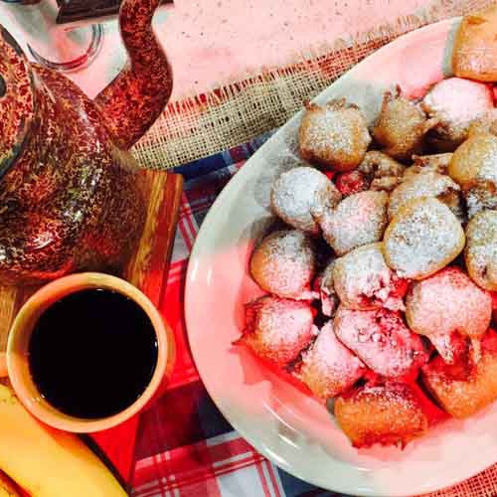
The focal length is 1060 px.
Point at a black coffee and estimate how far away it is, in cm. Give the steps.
Pixel: (92, 353)
Edges: (49, 402), (137, 304)
Span in pixels = sqrt((137 - 49)**2 + (402 - 304)**2) = 132 px
Actual span ~ 7.2 cm
Depth = focal length * actual span / span in pixels = 1060 * 7.2 / 132 = 57.8 cm
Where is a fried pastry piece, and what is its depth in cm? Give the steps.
Pixel: (381, 341)
Edges: (335, 314), (421, 365)
Span in pixels = sqrt((421 - 335)**2 + (365 - 314)**2) = 100 px
Actual span ~ 5.3 cm
Depth = focal length * actual span / span in pixels = 1060 * 5.3 / 100 = 56.2 cm
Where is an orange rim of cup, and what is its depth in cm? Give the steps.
Pixel: (24, 340)
Edges: (16, 392), (151, 302)
Span in pixels = sqrt((151 - 16)**2 + (392 - 302)**2) = 162 px
Actual span ~ 8.5 cm
Depth = focal length * actual span / span in pixels = 1060 * 8.5 / 162 = 55.6 cm
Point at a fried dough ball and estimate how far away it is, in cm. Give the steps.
Pixel: (448, 310)
Edges: (413, 284), (483, 334)
Span in pixels = sqrt((483 - 413)**2 + (334 - 284)**2) = 86 px
Actual span ~ 4.4 cm
Depth = focal length * actual span / span in pixels = 1060 * 4.4 / 86 = 54.2 cm
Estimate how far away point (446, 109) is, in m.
0.593
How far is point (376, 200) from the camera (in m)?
0.563
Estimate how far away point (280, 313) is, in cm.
58.3
